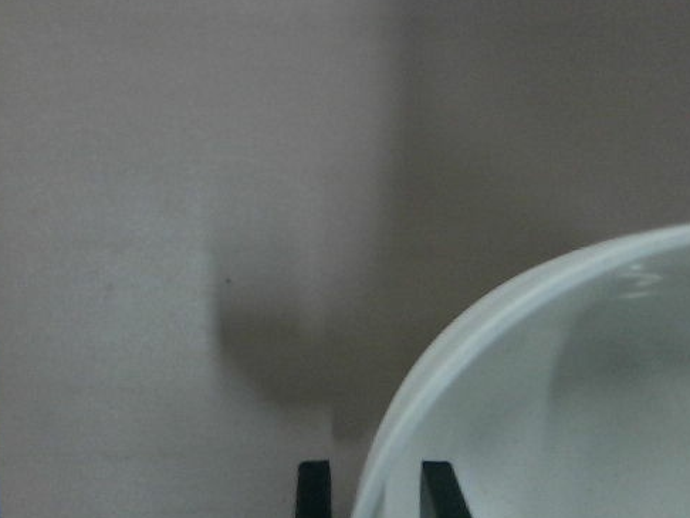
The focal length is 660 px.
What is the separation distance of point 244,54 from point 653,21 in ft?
0.362

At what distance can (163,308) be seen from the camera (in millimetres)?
185

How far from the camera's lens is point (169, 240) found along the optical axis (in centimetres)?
18.2

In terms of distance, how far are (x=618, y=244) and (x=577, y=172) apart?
23 mm

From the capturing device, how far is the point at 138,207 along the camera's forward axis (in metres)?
0.181

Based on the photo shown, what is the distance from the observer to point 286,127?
179mm

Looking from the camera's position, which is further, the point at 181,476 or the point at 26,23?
the point at 181,476

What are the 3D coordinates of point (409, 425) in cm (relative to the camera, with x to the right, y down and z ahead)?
(1.5, 4.0, 15.7)

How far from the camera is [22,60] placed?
6.81 inches

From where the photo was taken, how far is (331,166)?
0.182m

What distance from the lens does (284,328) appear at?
0.188 metres

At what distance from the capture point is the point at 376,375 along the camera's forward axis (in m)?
0.191

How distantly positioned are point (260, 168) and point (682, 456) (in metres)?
0.150

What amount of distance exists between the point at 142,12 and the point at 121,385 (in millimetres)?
103

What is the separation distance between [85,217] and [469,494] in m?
0.136

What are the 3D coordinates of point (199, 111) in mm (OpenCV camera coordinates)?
(-39, -40, 178)

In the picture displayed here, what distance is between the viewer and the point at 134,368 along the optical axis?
18.7 cm

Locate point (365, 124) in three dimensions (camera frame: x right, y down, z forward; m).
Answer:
(0.006, -0.037, 0.180)

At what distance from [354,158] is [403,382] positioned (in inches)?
2.58
